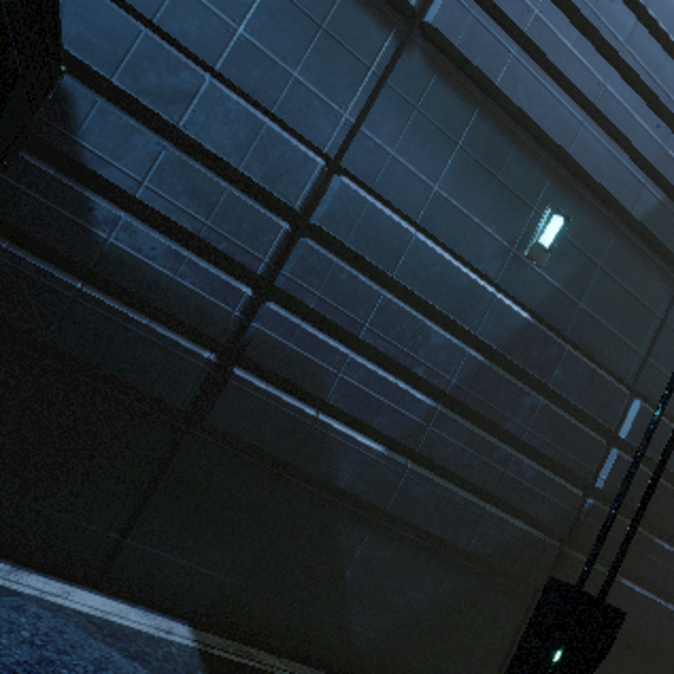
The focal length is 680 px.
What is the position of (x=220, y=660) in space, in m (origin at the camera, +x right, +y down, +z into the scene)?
(-1.31, 3.73, 7.74)

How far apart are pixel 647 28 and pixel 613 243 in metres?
3.46

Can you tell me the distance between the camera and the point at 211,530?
8788mm

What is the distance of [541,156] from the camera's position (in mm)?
10447

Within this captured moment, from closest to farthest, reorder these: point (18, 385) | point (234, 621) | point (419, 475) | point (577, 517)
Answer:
point (18, 385), point (234, 621), point (419, 475), point (577, 517)

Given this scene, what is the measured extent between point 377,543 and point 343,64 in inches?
252

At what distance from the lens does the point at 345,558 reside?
30.5 ft

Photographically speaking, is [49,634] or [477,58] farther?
[477,58]

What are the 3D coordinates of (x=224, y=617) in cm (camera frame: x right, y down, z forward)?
(-141, 365, 879)

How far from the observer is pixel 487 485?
977 cm

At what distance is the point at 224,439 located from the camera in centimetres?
889

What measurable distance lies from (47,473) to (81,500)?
47cm

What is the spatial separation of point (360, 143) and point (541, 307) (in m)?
3.56

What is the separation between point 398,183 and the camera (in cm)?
972

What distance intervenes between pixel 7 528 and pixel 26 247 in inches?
121

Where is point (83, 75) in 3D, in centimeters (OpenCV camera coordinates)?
(-258, -271, 855)

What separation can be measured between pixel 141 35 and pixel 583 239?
653cm

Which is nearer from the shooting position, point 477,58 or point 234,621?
point 234,621

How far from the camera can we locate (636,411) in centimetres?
1068

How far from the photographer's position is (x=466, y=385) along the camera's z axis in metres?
9.71

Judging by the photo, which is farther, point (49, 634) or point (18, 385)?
point (18, 385)

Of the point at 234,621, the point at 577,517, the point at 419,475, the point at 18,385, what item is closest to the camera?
the point at 18,385

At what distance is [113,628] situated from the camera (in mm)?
7379
